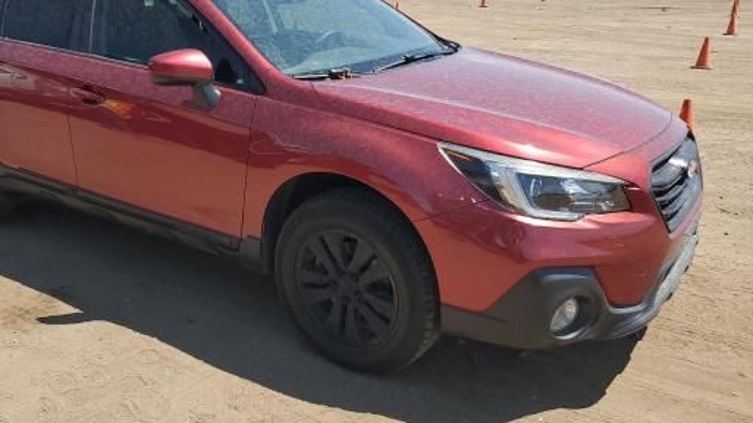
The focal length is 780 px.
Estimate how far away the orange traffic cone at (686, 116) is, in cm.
630.5
